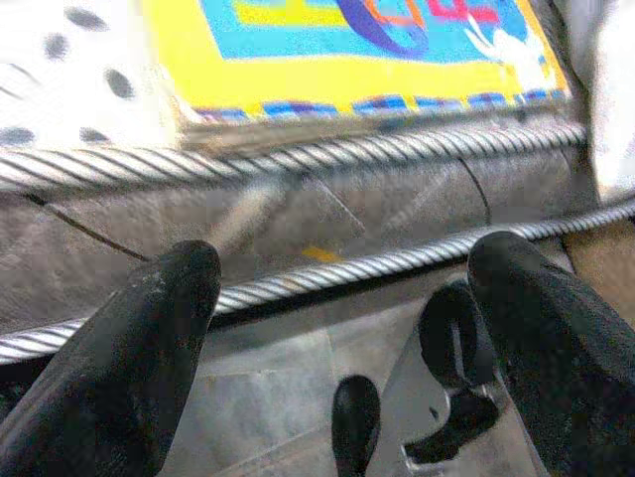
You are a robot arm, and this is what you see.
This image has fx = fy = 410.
[request] Calculate the distance from the surface at (255, 82) to the surface at (261, 417). Answer in mm.
[reply] 543 mm
[request] Given the surface at (255, 82) and the surface at (455, 401), return the one farther from the camera.
[reply] the surface at (455, 401)
[request] distance camera the surface at (560, 279)
Answer in mm.
[reply] 74 mm
[request] Does the surface at (520, 408) or the surface at (261, 417) sit farther from the camera?
[reply] the surface at (261, 417)
